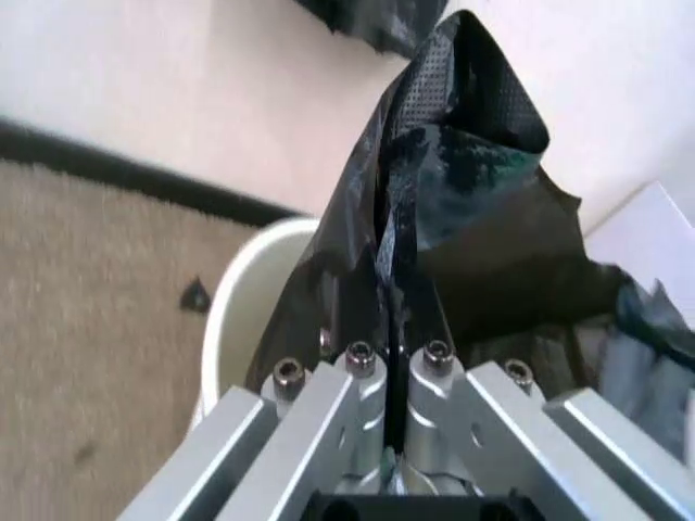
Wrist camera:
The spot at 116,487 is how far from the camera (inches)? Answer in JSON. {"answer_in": 15.4}
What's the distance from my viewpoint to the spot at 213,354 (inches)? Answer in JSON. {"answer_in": 9.4}
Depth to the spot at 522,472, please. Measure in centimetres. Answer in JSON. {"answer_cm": 6.4}
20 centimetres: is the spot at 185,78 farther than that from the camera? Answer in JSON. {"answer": true}
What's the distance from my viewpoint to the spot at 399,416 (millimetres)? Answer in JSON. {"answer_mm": 100}
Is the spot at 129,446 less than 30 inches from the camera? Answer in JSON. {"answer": true}
